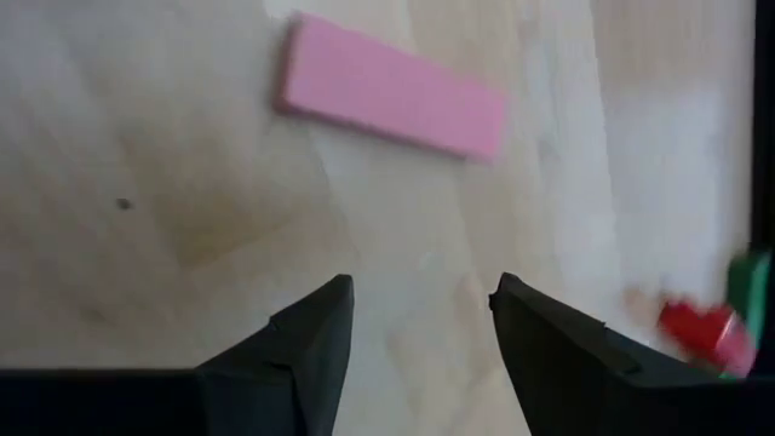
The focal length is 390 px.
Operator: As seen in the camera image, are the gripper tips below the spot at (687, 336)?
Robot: Nope.
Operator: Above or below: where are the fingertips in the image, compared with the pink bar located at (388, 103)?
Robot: Below.
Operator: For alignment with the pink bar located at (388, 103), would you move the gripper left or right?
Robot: Left.
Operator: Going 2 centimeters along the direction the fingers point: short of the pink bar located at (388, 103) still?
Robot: Yep.
